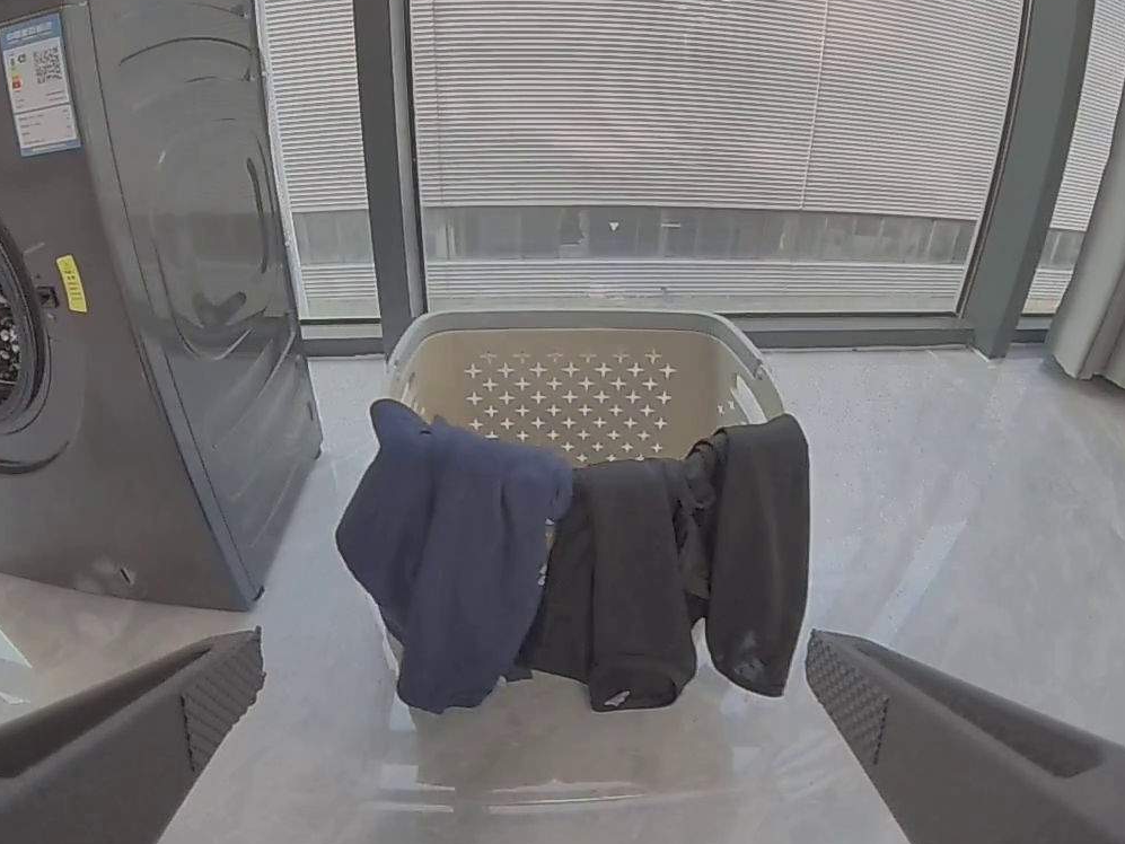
Q: what is distance of the beige laundry basket to the camera
Answer in a sentence.
A: The depth of the beige laundry basket is 73 cm.
Q: The navy garment seen at column 449, row 550 width? Answer in a sentence.
A: The true width of the navy garment seen at column 449, row 550 is 19 cm.
Q: If you stretched a string from the black garment seen at column 679, row 550 straight to the grey washing machine, how long would it be? Answer in a sentence.
A: The straight-line distance between the black garment seen at column 679, row 550 and the grey washing machine is 59 cm.
